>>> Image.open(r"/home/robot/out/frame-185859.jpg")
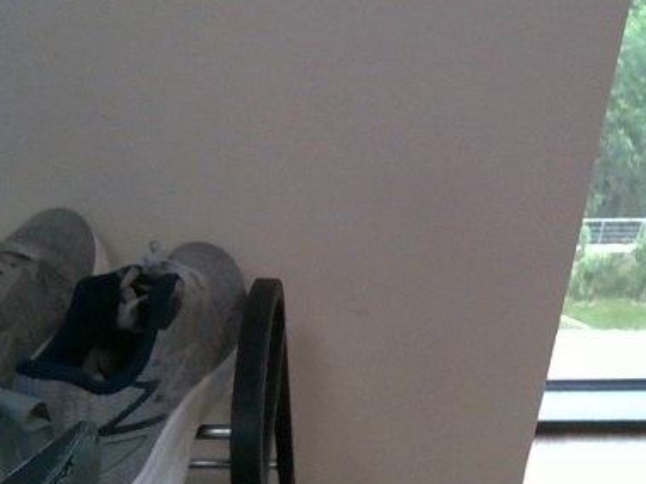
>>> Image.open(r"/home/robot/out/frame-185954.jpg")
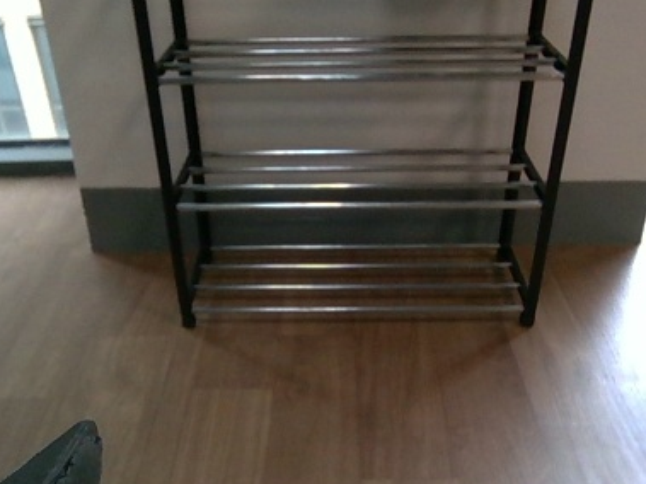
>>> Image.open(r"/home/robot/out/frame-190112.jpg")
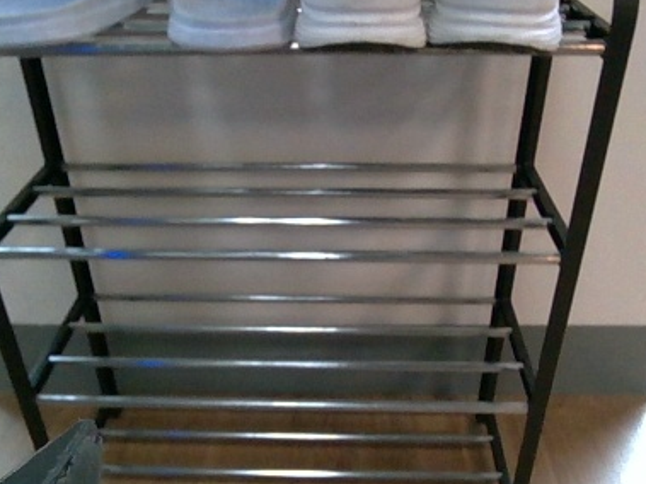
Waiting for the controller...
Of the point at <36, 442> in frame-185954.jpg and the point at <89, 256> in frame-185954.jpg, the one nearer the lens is the point at <36, 442> in frame-185954.jpg.
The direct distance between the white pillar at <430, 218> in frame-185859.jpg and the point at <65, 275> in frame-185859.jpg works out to 10.5 in.
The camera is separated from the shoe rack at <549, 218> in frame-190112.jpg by 22.7 in.
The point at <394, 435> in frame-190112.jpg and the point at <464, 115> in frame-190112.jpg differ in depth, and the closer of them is the point at <464, 115> in frame-190112.jpg.
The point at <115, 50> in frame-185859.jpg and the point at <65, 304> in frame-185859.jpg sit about 7.0 in from each other.
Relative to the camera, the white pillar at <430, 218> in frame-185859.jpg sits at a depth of 20.7 in.
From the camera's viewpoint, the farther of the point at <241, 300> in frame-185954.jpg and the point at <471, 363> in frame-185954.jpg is the point at <241, 300> in frame-185954.jpg.
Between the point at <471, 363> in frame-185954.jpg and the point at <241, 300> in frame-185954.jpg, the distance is 14.2 in.
